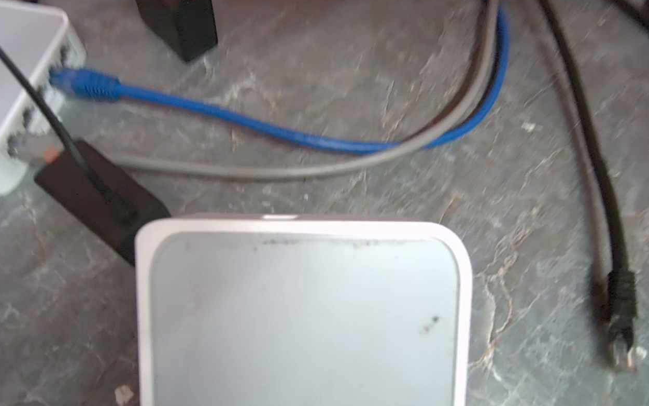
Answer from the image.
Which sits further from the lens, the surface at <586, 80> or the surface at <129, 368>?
the surface at <586, 80>
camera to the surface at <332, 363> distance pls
approx. 7.2 centimetres
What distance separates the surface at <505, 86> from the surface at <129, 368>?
approx. 26.3 centimetres
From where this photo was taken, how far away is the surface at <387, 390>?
approx. 7.3 centimetres
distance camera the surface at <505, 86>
approx. 24.3 centimetres
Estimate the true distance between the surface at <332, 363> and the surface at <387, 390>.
approx. 1.3 centimetres
